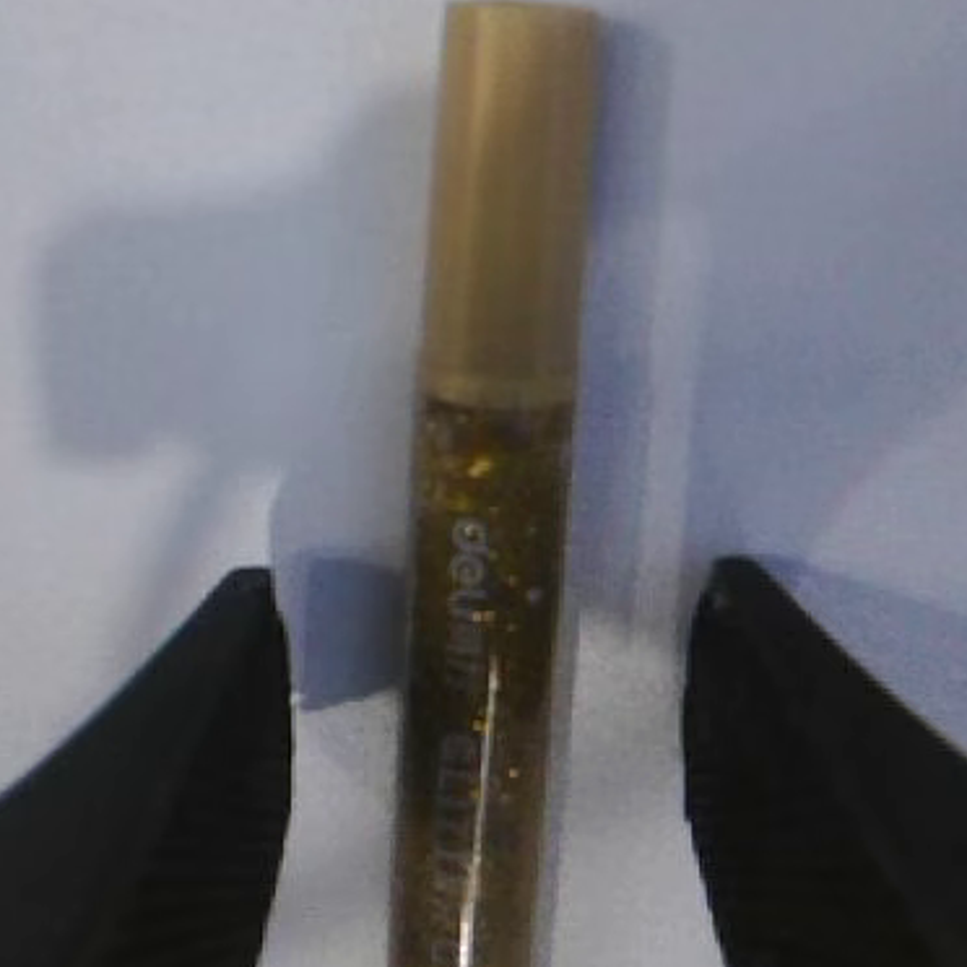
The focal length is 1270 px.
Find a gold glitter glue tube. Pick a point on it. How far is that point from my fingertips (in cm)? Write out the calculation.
Where the fingertips would meet: pixel (481, 600), depth ~ 12.1 cm
Gold glitter glue tube: pixel (521, 63), depth ~ 10.1 cm
Forward = object depth - fingertip depth = 10.1 - 12.1 = -2.0 cm
Right of the fingertips ~ 0.3 cm
Down from the fingertips ~ -4.7 cm
Straight-line distance = sqrt(forward**2 + right**2 + down**2) = sqrt((-2.0)**2 + 0.3**2 + (-4.7)**2) = 5.1 cm
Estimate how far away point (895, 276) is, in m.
0.11
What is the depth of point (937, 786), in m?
0.08
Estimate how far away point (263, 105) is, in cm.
11.7
